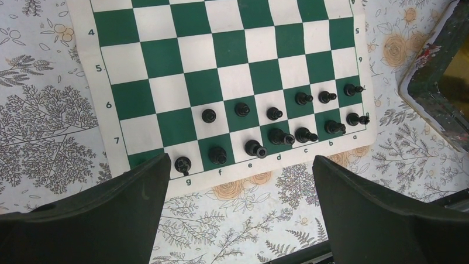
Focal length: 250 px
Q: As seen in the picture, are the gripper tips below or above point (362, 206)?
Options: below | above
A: above
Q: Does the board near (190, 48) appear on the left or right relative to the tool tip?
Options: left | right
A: left
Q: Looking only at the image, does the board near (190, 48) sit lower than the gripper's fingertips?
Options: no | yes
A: no
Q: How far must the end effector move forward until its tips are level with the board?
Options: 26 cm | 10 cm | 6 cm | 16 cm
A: 16 cm
